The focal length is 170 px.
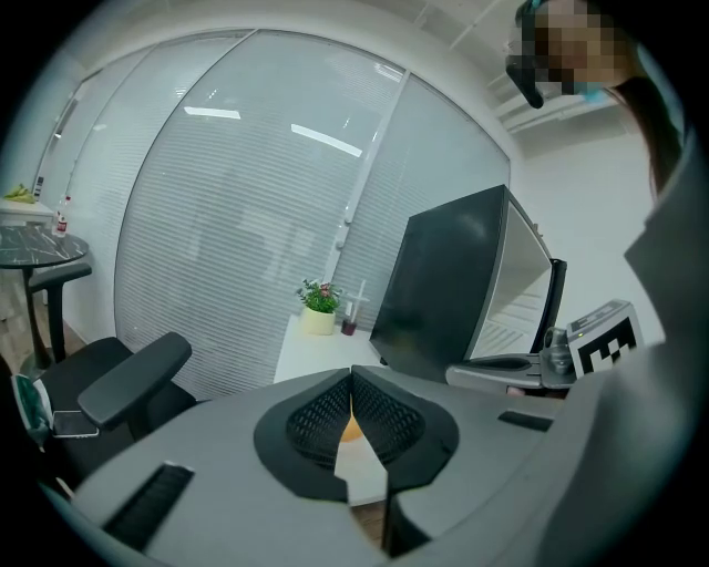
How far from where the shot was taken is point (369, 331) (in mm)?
755

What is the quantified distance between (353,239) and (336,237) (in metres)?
0.075

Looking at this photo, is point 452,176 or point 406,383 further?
point 452,176

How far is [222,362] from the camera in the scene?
0.579 m

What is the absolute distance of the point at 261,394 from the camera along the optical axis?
0.062 m

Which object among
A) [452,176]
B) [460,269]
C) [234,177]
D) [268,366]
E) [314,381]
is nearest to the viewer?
[314,381]

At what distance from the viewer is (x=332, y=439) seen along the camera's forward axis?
0.244ft

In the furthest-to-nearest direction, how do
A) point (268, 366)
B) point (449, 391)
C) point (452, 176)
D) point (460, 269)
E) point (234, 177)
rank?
point (452, 176), point (268, 366), point (234, 177), point (460, 269), point (449, 391)

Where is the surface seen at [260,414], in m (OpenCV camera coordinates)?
(-0.035, 0.050, 0.049)

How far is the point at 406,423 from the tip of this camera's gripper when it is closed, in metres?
0.055

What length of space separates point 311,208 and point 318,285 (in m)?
0.313

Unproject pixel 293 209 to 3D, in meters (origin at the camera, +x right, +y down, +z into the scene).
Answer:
(-0.237, -0.286, 0.593)

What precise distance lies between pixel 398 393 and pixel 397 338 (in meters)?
0.378

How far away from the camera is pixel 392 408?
0.065 meters

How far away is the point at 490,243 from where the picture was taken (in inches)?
9.60

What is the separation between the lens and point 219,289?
1.822ft

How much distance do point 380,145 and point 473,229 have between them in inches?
25.54

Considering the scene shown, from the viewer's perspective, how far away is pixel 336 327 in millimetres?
660

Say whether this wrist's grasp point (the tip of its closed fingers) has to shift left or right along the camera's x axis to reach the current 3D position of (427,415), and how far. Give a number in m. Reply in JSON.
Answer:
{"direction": "right", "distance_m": 0.019}

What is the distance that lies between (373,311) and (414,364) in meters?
0.421

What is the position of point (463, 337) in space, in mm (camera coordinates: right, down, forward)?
(186, 92, 249)

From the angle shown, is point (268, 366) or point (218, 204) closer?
point (218, 204)

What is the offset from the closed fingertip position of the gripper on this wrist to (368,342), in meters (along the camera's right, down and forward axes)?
(0.043, 0.166, 0.489)

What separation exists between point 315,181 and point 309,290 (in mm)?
437

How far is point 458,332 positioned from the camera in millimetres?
263

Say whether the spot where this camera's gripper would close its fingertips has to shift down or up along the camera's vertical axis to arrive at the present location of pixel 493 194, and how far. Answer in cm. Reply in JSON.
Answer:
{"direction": "up", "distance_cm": 22.7}

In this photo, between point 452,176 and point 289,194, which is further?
point 452,176
